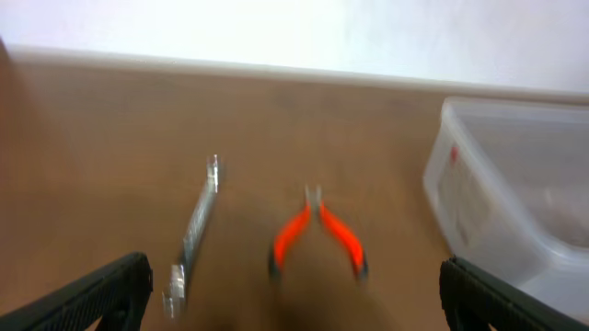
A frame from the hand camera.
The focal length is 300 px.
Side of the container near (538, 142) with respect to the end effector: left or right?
right
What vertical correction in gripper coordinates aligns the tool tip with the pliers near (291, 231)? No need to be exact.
0.11 meters down
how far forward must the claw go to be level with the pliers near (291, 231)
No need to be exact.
about 0.15 meters
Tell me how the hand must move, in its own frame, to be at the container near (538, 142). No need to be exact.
0.27 meters to the right / 0.05 meters down / 0.24 meters forward
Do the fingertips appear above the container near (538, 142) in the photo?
no
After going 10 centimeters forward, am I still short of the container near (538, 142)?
yes
